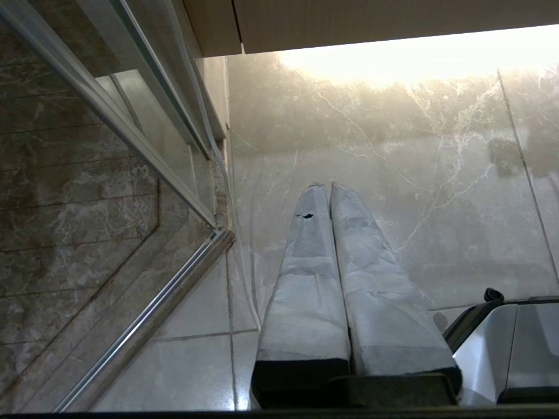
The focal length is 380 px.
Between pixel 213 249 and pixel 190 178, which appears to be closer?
pixel 190 178

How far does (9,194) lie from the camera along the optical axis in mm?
682

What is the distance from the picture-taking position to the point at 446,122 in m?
0.73

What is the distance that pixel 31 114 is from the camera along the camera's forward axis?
730mm

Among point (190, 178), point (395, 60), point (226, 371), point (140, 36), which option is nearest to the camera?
point (140, 36)

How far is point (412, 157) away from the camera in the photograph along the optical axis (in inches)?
28.24

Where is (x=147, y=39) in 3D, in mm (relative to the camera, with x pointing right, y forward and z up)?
(-136, 396, 174)

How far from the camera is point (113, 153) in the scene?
0.71 m

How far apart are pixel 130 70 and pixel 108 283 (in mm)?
393

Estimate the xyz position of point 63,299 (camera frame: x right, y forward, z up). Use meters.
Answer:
(-0.349, 0.620, -0.147)

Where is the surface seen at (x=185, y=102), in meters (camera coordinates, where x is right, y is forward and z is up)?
(-0.133, 0.541, 0.150)

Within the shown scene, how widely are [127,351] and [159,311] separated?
75mm

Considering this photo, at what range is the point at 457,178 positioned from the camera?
0.70 meters

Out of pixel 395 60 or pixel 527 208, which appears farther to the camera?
pixel 395 60

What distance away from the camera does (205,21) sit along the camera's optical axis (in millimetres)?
497

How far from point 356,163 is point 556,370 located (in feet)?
1.46

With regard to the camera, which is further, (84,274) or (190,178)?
(84,274)

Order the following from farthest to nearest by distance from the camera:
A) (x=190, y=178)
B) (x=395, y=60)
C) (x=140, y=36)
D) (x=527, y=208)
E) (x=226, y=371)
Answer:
1. (x=395, y=60)
2. (x=527, y=208)
3. (x=226, y=371)
4. (x=190, y=178)
5. (x=140, y=36)

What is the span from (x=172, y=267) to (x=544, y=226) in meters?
0.66

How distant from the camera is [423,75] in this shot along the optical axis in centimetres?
76.7

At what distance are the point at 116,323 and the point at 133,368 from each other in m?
0.08

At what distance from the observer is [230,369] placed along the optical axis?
60.2 centimetres

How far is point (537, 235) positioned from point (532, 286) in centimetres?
9.3
